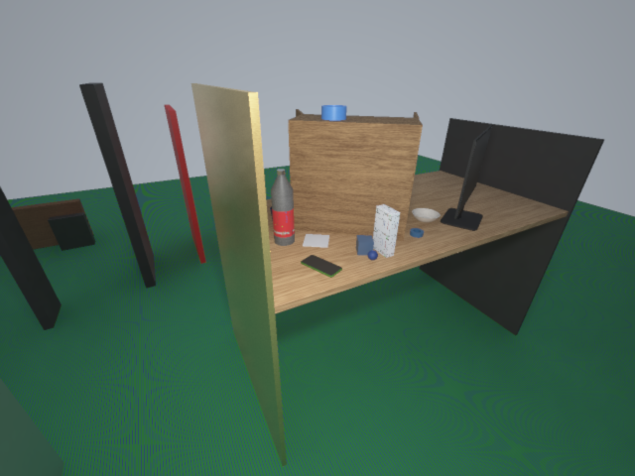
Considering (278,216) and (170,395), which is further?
(170,395)

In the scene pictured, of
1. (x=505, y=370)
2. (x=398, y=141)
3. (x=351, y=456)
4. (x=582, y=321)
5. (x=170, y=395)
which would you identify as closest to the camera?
(x=398, y=141)

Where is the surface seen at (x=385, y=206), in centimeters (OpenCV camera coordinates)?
(26.2, -12.1, 115.3)

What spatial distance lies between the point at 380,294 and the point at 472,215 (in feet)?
3.586

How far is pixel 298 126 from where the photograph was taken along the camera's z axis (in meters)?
1.170

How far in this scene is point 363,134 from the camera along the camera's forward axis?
113.2 centimetres

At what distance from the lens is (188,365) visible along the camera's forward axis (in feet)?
5.921

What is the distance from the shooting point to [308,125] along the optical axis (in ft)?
3.807

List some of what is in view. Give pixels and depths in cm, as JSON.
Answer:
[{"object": "bottle", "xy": [283, 210], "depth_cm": 118.0}, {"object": "box", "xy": [385, 230], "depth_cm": 114.5}, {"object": "monitor", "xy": [468, 216], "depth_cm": 151.3}]

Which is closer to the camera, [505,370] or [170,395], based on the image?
[170,395]

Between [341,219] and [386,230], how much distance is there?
241mm

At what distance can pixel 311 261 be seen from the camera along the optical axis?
44.79 inches

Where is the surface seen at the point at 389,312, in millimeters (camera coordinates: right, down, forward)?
(535, 557, 2222)

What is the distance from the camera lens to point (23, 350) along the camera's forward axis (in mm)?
1891

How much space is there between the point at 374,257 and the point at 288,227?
366 mm

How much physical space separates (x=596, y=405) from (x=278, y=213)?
197.7 cm

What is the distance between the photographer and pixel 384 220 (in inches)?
44.79

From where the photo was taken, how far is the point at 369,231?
4.313ft
